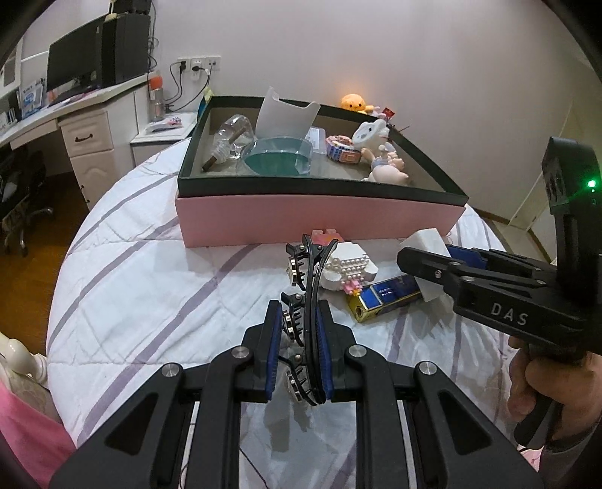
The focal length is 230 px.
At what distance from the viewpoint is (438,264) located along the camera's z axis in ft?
0.414

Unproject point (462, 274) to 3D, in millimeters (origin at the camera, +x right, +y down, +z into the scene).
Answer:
(94, 15, 106)

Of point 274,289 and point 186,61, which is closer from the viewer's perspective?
point 274,289

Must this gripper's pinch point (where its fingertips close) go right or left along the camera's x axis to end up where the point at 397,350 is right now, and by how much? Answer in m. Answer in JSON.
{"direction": "right", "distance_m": 0.069}

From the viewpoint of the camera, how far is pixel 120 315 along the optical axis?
11.2 centimetres

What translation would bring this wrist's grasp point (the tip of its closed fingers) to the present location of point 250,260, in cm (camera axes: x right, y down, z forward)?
(-3.2, -2.6, 3.5)

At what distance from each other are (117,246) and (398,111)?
5.189 ft

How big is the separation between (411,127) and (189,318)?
1.668 metres

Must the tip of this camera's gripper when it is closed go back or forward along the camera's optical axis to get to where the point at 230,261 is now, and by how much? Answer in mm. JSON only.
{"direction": "forward", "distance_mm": 30}

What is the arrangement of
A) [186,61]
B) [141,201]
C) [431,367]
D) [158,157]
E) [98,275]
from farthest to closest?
[186,61]
[158,157]
[141,201]
[98,275]
[431,367]

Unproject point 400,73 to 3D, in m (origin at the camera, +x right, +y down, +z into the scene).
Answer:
(0.632, -1.047, 0.992)

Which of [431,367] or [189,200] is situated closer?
[431,367]

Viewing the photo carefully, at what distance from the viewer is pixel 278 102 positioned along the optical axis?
18.2 centimetres

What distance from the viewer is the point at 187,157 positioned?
14.7 centimetres

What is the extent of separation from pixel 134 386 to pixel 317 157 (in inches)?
10.22

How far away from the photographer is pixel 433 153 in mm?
1437

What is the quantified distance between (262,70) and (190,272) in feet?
4.179

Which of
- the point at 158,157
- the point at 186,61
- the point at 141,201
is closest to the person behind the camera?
the point at 141,201

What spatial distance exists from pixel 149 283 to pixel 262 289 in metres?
0.078

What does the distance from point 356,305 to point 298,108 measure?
173 mm

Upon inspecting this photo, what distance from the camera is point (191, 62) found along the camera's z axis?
850 millimetres

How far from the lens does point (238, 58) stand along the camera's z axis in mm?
899

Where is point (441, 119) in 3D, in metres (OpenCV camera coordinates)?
(1.041, -0.907, 1.219)

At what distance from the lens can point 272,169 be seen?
0.622 feet

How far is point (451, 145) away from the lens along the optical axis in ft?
4.519

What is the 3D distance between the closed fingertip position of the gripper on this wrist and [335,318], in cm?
3.3

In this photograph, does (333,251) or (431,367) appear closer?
(431,367)
